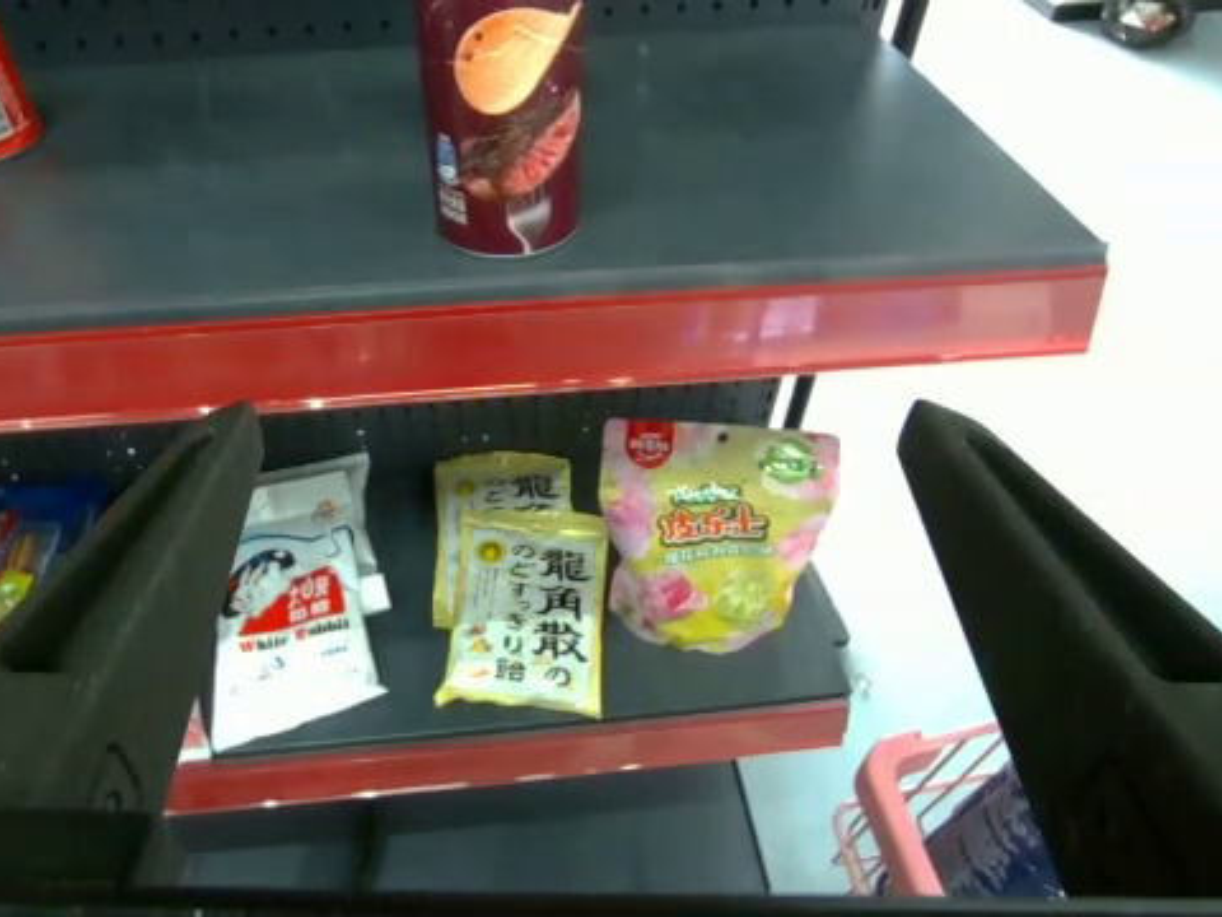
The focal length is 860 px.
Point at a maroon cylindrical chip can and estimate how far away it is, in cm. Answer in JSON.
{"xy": [500, 47], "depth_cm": 31.0}
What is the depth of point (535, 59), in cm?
31.6
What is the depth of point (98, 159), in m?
0.47
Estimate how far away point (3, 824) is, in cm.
6.4
